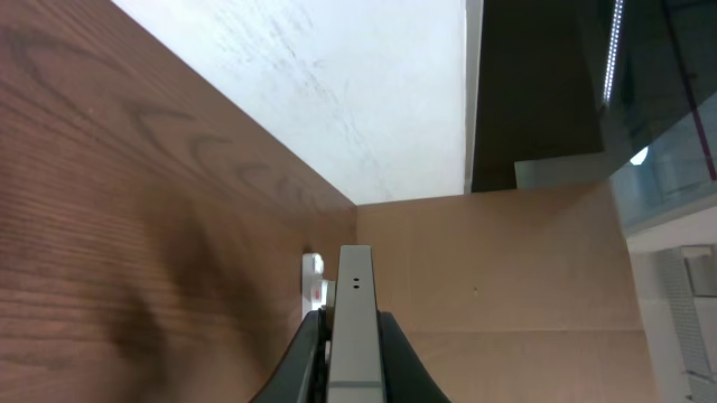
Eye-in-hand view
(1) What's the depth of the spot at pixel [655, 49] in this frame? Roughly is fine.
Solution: From the lens, the spot at pixel [655, 49] is about 0.67 meters away.
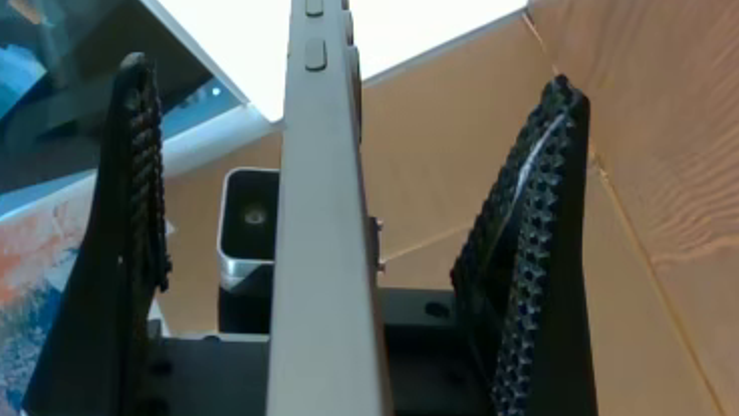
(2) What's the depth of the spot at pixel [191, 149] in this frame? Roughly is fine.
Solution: From the lens, the spot at pixel [191, 149] is about 0.85 meters away.
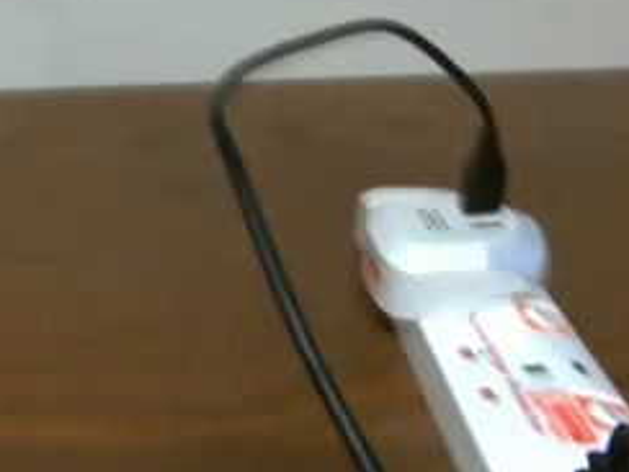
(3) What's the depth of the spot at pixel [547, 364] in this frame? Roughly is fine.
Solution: From the lens, the spot at pixel [547, 364] is about 0.34 meters away.
